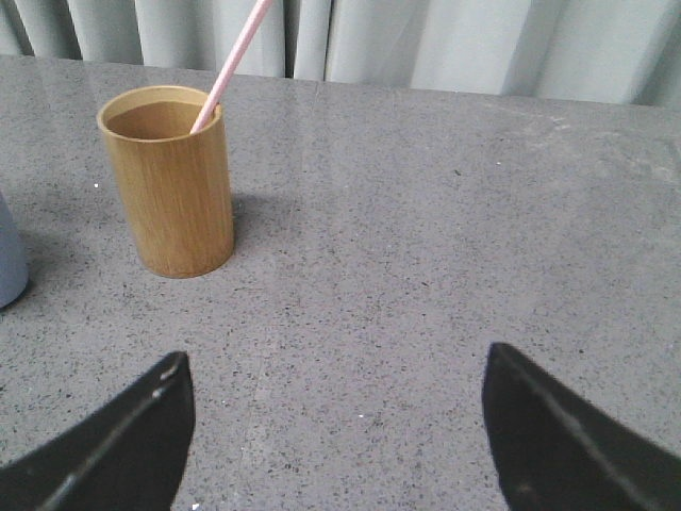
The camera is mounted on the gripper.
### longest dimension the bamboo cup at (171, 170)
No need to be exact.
0.15 meters

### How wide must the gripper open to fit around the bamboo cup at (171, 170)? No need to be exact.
0.08 meters

